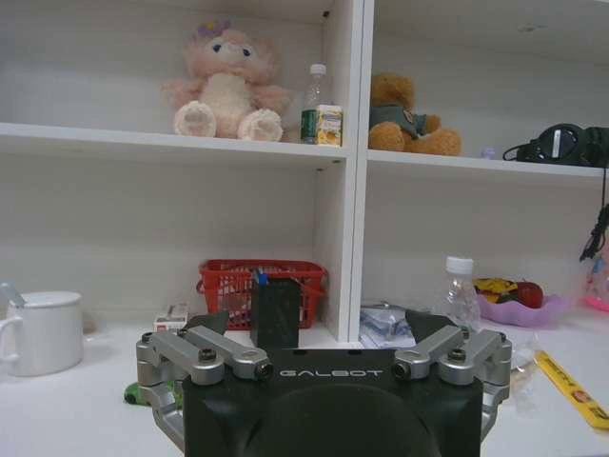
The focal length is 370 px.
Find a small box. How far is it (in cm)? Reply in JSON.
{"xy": [328, 113], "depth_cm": 67.5}
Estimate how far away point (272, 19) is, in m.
0.844
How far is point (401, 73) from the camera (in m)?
0.913
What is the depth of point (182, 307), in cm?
76.9
